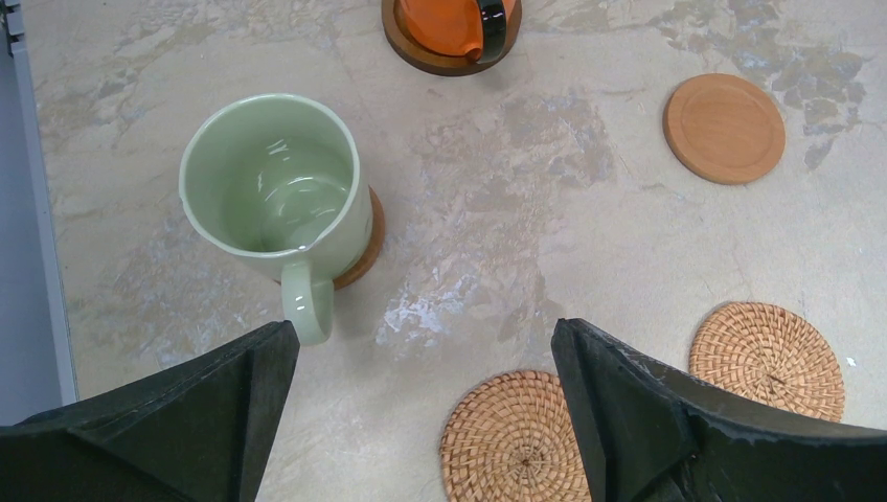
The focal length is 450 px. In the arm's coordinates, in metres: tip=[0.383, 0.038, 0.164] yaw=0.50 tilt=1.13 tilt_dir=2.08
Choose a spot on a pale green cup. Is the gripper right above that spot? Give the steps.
Pale green cup: at (272, 182)
Where the gripper would land: (436, 362)
Gap right in the picture ≈ -0.110 m
Gap up in the picture ≈ 0.112 m
Picture right, in the arm's axes = (cos(yaw), sin(yaw)) = (cos(0.50), sin(0.50)) = (0.878, 0.479)
Picture up, in the arm's axes = (-sin(yaw), cos(yaw)) = (-0.479, 0.878)
Move = gap right × picture right + gap up × picture up = -0.110 × (0.878, 0.479) + 0.112 × (-0.479, 0.878) = (-0.150, 0.046) m
Target = tip + move = (0.383, 0.038) + (-0.150, 0.046) = (0.233, 0.084) m
Length of the move = √((-0.150)² + 0.046²) = 0.157 m
Lined up (within 0.02 m)? 0.157 ≥ 0.02, so no
